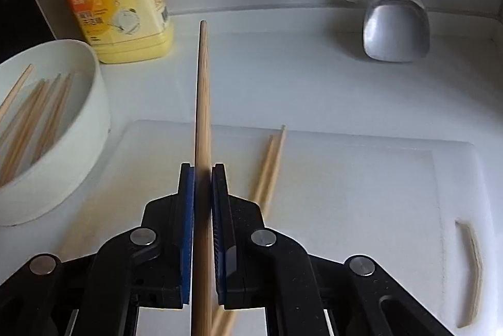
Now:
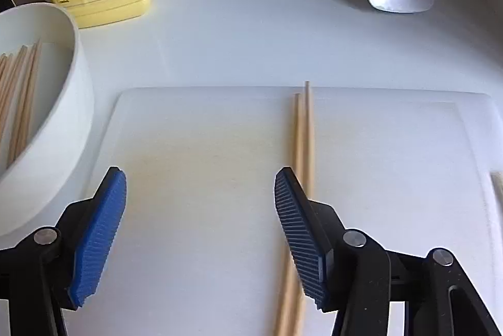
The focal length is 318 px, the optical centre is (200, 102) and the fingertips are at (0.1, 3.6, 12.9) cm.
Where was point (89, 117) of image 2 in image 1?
[103, 139]
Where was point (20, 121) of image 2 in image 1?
[47, 134]
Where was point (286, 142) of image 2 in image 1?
[252, 176]
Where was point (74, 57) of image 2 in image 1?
[92, 89]
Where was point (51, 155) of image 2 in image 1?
[66, 165]
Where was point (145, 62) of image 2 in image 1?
[156, 98]
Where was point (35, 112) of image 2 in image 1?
[60, 128]
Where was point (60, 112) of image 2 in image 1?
[75, 132]
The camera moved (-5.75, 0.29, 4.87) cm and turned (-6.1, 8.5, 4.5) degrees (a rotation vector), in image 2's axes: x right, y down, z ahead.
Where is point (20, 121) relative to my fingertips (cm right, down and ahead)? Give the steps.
Same point in image 1: (47, 134)
Lens distortion: too large to triangulate
Estimated depth ~ 28.8 cm
Right of the camera ~ -18.5 cm
Down from the camera ~ 2.0 cm
Offset = (right, down, depth) - fingertips = (-18.5, 2.0, 28.8) - (0.1, 3.6, 12.9) = (-18.6, -1.6, 15.9) cm
Between the fingers? no
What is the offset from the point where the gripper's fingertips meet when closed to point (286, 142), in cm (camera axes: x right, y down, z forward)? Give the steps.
Same point in image 1: (252, 176)
Lens distortion: small
Without the rotation = (252, 176) rotated by (6.1, -8.5, -4.5) degrees = (208, 138)
Disparity in x = 208 - 286 = -78 px
Pixels from centre = 208 - 200 = 8 px
Depth = (focal length * move right - pixels from centre * move ahead) / disparity = (318 * (-5.75) - 8 * 4.87) / (-78) = (-1828.5 - 38.96) / (-78) = -1867.46 / (-78) = 23.9 cm
Right of the camera = (x - centre x) * depth / focal length = (286 - 200) * 23.9 / 318 = 6.5 cm
Down from the camera = (y - centre y) * depth / focal length = (142 - 102) * 23.9 / 318 = 3.0 cm
Offset = (right, down, depth) - fingertips = (6.5, 3.0, 23.9) - (0.1, 3.6, 12.9) = (6.4, -0.6, 11.0) cm
Between the fingers? no
